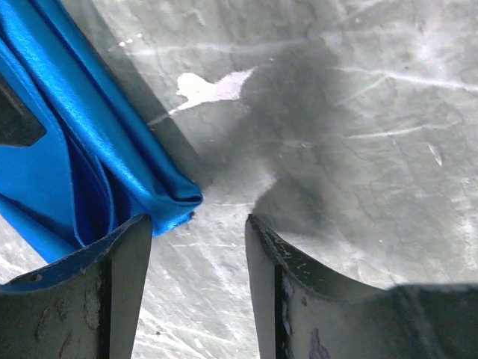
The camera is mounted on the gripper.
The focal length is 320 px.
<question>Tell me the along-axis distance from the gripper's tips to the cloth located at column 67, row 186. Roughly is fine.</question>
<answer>About 3cm.</answer>
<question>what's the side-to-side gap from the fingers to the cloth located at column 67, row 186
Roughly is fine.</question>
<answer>For the cloth located at column 67, row 186: 8cm left.</answer>
